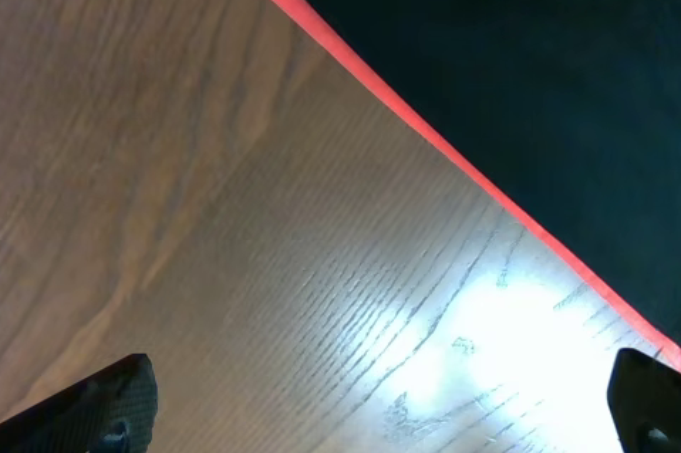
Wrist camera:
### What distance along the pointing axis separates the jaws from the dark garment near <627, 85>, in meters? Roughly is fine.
Roughly 0.20m.

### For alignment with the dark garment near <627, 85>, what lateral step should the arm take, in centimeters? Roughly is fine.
Right by 14cm.

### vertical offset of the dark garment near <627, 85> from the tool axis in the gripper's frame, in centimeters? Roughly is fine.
Up by 3cm.

